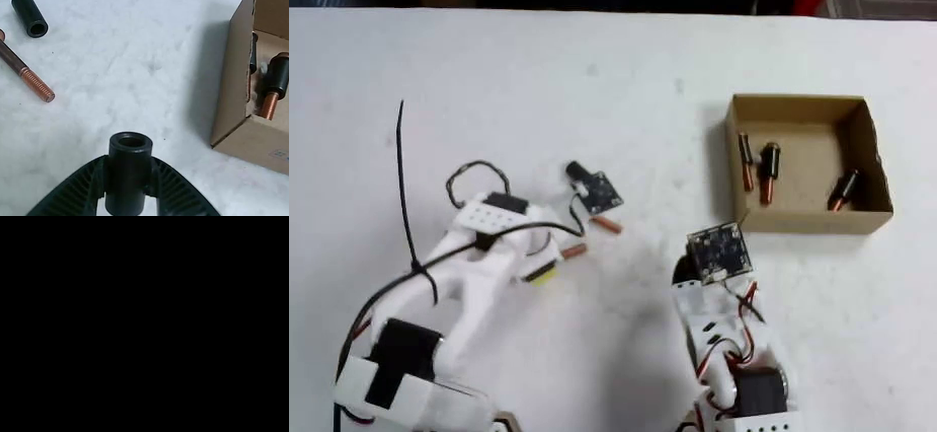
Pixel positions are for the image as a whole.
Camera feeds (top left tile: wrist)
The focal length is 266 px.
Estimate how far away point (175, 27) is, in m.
0.250
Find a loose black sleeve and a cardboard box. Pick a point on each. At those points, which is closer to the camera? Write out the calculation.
Loose black sleeve: at (29, 14), depth ≈ 21.0 cm
Cardboard box: at (235, 97), depth ≈ 18.4 cm
Comparison: 18.4 < 21.0
Answer: cardboard box
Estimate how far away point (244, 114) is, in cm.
16.1
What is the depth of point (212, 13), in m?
0.265
